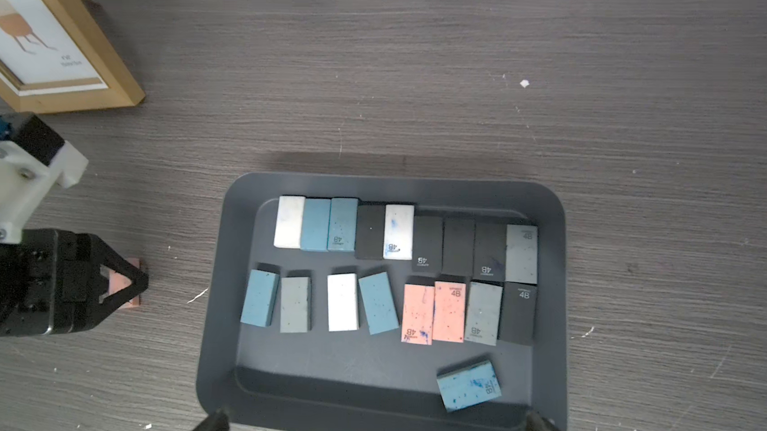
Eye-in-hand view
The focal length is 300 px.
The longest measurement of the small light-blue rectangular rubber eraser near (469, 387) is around 4.5 centimeters.
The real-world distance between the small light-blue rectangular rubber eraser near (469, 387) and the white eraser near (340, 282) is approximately 13.1 centimeters.
